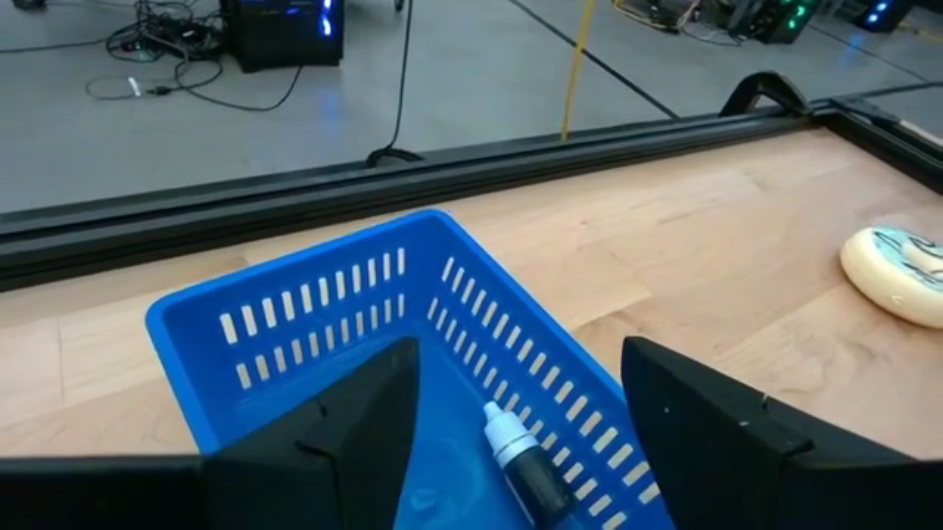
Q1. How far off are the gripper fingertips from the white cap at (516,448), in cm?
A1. Around 8.4 centimetres, I'd say.

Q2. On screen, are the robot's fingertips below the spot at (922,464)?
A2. No.

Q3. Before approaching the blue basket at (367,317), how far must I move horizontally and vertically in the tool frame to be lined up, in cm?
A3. Move the gripper 5.7 centimetres to the left and 3.5 centimetres down.

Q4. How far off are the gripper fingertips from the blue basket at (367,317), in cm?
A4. Around 11.3 centimetres, I'd say.

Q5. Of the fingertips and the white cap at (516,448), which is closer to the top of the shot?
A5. The fingertips are closer to the top edge than the white cap at (516,448).

